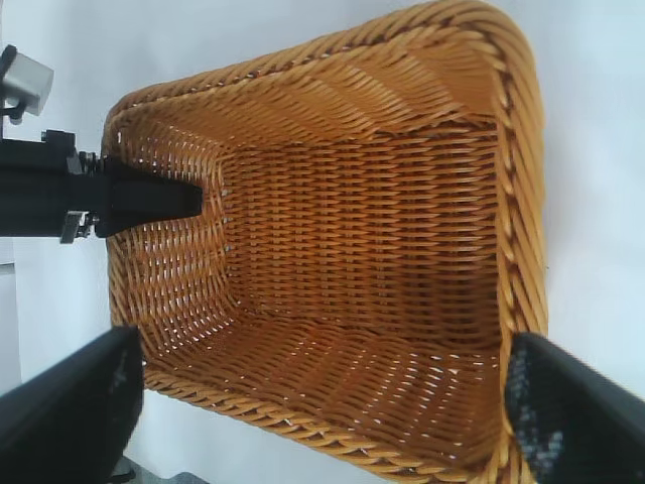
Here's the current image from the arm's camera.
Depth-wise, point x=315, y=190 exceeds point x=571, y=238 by 85 millimeters.
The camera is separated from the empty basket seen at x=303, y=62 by 233 millimeters.
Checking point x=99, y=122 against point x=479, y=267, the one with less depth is point x=479, y=267.
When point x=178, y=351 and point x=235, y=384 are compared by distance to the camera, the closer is point x=235, y=384.
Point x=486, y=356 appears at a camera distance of 271 millimeters.
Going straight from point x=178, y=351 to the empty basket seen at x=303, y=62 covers 218 millimeters.
